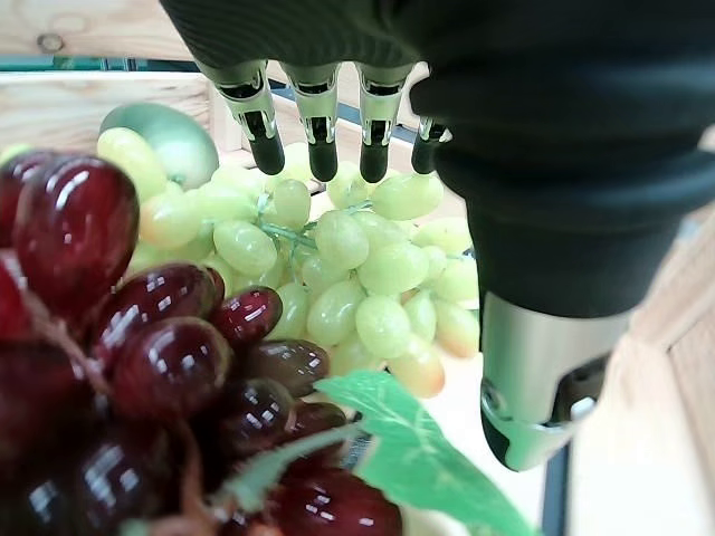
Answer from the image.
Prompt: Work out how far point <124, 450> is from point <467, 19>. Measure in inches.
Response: 4.0 inches

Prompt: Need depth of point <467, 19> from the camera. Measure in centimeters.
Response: 4.4 centimeters

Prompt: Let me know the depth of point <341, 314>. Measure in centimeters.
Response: 14.1 centimeters

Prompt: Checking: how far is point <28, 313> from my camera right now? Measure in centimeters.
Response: 8.4 centimeters

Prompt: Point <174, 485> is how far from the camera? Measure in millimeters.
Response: 78 millimeters

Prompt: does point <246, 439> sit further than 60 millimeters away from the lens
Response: Yes

